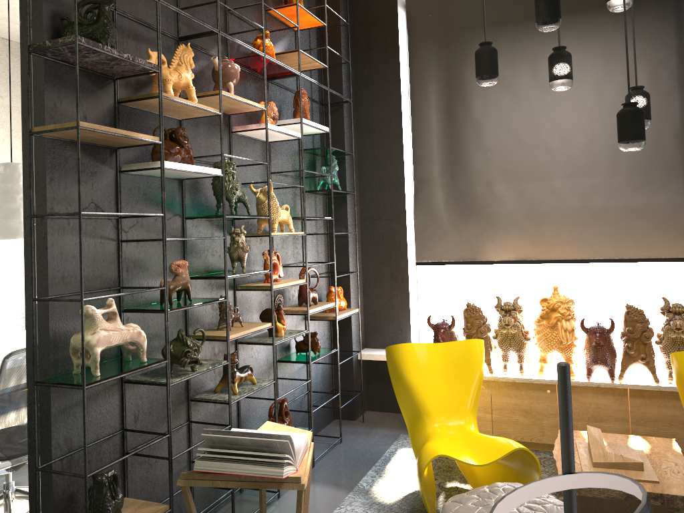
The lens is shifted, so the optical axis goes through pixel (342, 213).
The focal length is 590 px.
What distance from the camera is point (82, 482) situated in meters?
2.57

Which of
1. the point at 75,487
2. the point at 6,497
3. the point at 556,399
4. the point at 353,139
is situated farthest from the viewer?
the point at 353,139

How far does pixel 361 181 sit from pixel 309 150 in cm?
79

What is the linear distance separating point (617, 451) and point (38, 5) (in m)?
3.70

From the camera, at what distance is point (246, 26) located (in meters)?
4.04

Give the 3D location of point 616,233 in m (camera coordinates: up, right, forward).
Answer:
(-0.15, 2.12, 4.57)

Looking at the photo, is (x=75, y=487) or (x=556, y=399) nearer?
(x=75, y=487)

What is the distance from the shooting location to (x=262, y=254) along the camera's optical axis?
3845 mm

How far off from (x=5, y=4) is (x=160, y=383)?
1760 millimetres

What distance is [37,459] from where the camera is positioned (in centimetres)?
236

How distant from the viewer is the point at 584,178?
15.3 feet

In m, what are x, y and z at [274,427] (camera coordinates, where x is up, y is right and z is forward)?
(-1.12, -0.35, 3.08)

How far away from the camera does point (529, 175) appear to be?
4.82 meters

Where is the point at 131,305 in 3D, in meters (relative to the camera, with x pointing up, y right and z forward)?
(-0.45, -1.03, 2.90)

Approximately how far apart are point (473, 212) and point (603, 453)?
2.24 metres

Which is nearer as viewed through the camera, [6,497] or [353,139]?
[6,497]

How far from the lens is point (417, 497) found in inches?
139

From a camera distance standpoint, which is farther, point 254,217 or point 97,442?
point 254,217

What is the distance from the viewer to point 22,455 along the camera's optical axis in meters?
2.38

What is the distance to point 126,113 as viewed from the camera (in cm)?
293

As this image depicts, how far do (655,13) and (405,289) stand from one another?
2.95m

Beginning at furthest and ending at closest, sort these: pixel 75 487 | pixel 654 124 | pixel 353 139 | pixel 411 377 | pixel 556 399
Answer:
pixel 353 139
pixel 654 124
pixel 556 399
pixel 411 377
pixel 75 487

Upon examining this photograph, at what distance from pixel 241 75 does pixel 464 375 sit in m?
2.44
